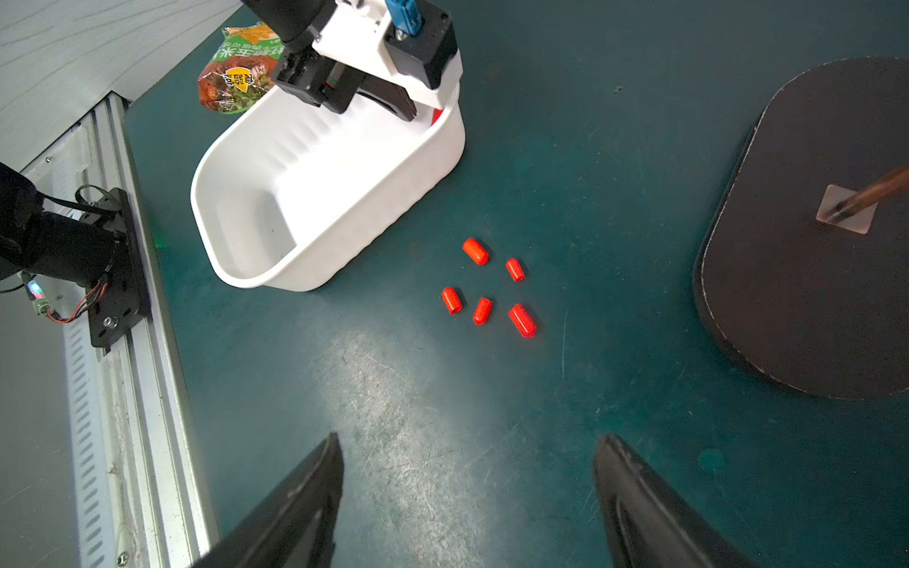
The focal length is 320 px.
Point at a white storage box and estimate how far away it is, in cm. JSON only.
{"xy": [307, 178], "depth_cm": 35.7}
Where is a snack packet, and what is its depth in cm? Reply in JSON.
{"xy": [235, 81], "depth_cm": 36.4}
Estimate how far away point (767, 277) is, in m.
0.204
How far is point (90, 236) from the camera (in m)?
0.358
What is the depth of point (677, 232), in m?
0.244
